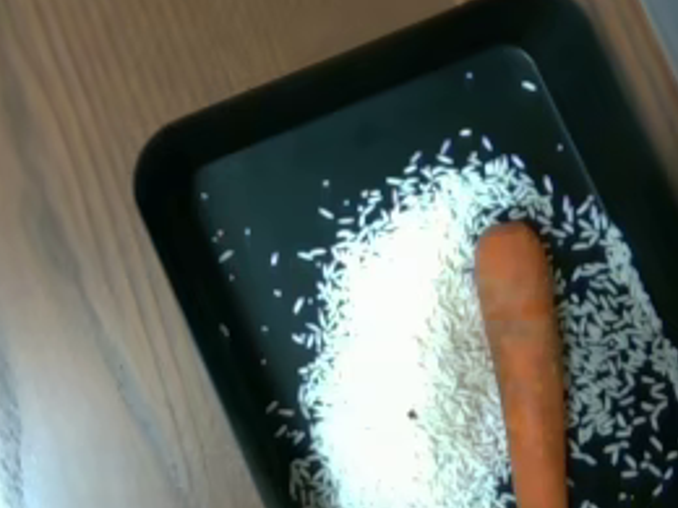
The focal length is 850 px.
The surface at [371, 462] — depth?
Around 0.339 m
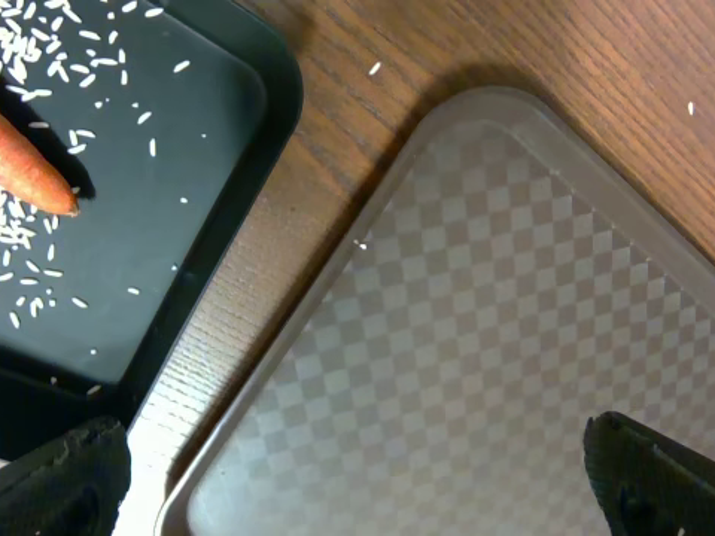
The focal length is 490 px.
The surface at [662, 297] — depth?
Around 0.298 m
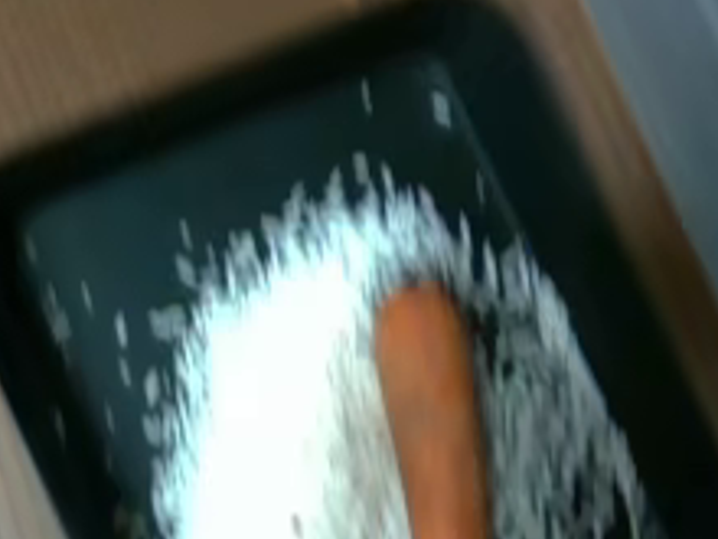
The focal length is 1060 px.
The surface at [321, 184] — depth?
Around 0.359 m
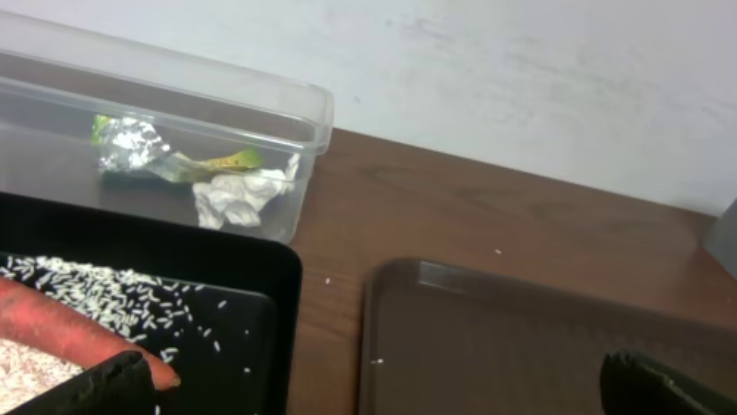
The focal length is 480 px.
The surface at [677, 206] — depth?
Around 0.680 m
